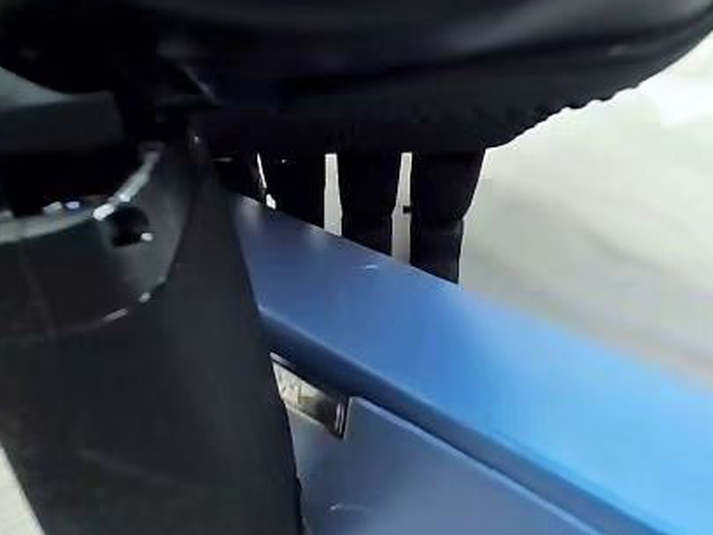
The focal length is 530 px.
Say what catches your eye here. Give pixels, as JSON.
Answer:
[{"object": "blue folder", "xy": [552, 476]}]

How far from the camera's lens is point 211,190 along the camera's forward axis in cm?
6.2

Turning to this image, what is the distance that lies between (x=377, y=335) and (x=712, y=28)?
57mm

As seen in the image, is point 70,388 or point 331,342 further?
point 331,342

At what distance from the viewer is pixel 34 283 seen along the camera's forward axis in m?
0.047

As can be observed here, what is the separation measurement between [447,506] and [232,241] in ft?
0.161

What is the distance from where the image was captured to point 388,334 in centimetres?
8.3

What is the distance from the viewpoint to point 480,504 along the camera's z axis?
74 mm

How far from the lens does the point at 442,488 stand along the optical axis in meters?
0.076

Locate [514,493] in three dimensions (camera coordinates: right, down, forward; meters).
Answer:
(0.021, 0.030, 0.071)

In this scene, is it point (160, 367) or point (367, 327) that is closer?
point (160, 367)

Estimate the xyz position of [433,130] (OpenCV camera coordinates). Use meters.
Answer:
(0.011, -0.019, 0.076)

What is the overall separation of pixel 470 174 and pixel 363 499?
0.069 m

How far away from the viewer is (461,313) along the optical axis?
0.295ft

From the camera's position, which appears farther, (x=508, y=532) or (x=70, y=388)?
(x=508, y=532)

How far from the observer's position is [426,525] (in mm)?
80

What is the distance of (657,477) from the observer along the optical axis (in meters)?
0.067

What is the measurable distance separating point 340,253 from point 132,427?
5.3cm
